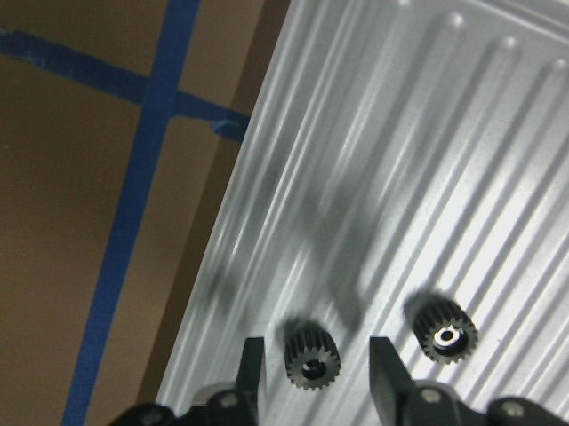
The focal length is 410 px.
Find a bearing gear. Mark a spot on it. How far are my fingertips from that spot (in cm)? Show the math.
Where the fingertips would meet: pixel (316, 361), depth ≈ 16.0 cm
Bearing gear: pixel (311, 352), depth ≈ 15.5 cm
Forward = object depth − fingertip depth = 15.5 − 16.0 = -0.5 cm
Right of the fingertips ≈ -0.2 cm
Down from the fingertips ≈ -0.5 cm
Total distance = √(forward² + right² + down²) = √((-0.5)² + (-0.2)² + (-0.5)²) = 0.7 cm
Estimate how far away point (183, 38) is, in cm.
13.7
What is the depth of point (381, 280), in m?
0.161
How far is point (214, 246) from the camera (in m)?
0.156
